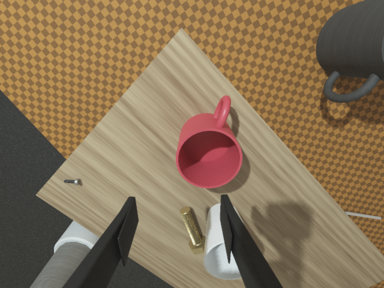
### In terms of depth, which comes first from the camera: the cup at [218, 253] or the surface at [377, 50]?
the surface at [377, 50]

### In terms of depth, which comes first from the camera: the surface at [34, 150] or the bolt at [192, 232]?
the bolt at [192, 232]

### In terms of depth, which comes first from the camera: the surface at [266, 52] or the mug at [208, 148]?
the surface at [266, 52]

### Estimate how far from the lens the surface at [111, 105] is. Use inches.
12.5 in

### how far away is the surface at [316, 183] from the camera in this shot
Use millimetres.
362 mm

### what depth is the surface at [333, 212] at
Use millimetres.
385 mm

